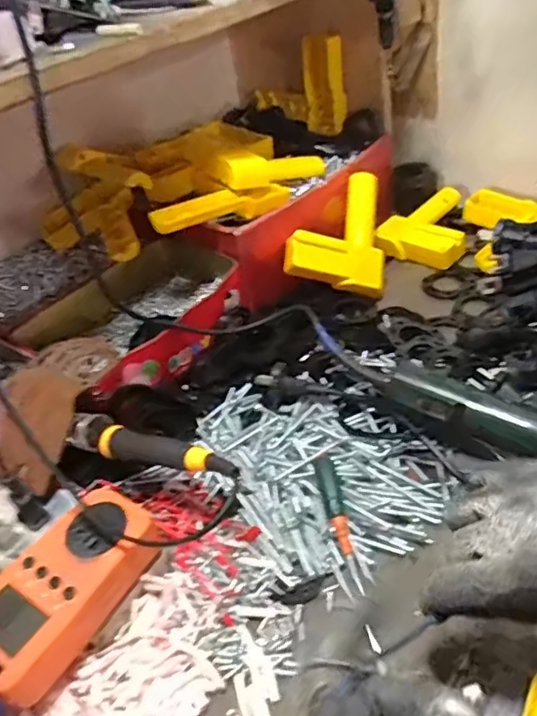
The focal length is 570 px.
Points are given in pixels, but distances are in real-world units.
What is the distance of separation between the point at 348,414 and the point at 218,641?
0.666ft

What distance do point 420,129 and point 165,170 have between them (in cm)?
34.8

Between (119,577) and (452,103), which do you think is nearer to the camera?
(119,577)

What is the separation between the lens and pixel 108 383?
48.9 centimetres

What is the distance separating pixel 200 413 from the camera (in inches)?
20.36

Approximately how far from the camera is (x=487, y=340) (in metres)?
0.520

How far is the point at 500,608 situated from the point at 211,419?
0.299 m

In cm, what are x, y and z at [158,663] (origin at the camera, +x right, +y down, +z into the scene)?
(-6.9, 19.3, 36.2)

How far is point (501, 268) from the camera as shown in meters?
0.525

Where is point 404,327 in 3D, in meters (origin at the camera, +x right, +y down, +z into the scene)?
(0.135, -0.030, 0.568)

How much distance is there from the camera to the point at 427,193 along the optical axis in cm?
78.5

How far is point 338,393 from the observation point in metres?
0.475

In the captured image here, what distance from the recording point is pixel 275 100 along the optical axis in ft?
2.642

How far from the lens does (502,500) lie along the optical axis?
0.285m

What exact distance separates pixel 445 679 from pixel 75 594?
225 mm

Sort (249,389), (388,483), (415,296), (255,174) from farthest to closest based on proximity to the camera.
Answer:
1. (415,296)
2. (255,174)
3. (249,389)
4. (388,483)

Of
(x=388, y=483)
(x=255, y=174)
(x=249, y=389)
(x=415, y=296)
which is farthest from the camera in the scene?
(x=415, y=296)

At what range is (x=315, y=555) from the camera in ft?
1.336

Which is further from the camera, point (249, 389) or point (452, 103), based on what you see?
point (452, 103)

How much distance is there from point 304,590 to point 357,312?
1.080ft

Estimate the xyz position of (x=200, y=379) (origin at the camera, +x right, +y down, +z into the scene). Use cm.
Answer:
(-6.6, 2.1, 55.6)

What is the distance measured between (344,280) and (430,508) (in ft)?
0.923
